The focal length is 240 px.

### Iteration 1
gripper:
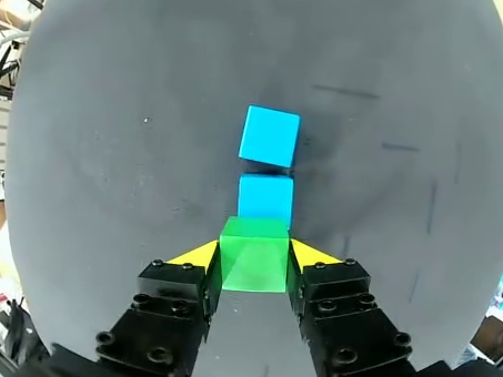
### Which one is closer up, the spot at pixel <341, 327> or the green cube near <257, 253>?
The spot at pixel <341, 327>


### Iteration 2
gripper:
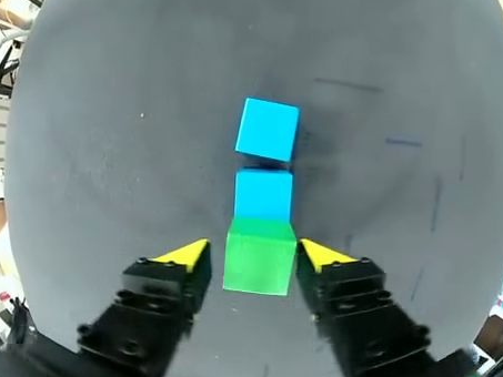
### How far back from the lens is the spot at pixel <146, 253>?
Approximately 0.167 metres

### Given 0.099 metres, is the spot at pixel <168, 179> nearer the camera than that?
No

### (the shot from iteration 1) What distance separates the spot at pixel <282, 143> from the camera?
Approximately 0.130 metres

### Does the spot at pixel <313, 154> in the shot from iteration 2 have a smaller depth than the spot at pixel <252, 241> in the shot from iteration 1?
No

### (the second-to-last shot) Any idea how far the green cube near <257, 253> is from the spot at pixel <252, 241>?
Approximately 0.006 metres

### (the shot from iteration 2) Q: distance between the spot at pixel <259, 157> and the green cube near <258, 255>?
Approximately 0.073 metres

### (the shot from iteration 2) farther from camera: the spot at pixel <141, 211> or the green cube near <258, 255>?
The spot at pixel <141, 211>

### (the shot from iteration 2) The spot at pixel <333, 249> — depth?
Approximately 0.161 metres

